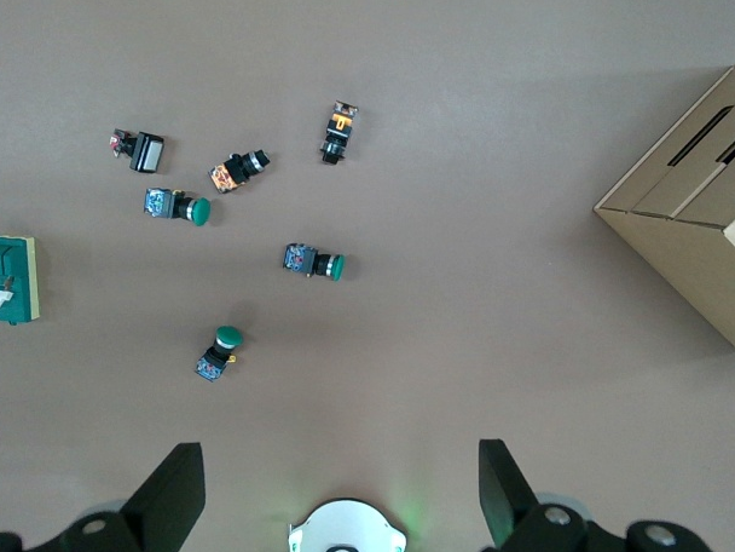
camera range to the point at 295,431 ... 0.721 m
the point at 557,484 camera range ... 0.725 m
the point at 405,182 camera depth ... 0.634 m
